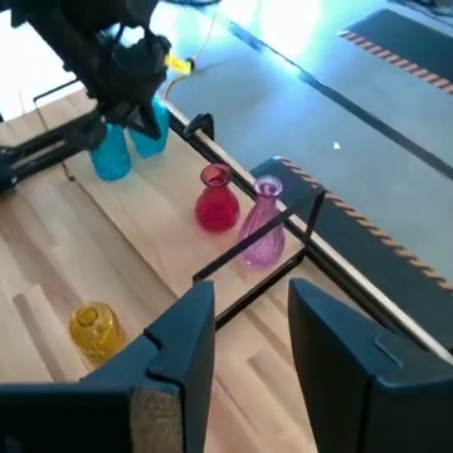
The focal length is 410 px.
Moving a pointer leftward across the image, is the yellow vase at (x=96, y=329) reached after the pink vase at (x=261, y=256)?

yes

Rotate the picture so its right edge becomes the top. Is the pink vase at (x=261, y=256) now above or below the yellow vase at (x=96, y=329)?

above

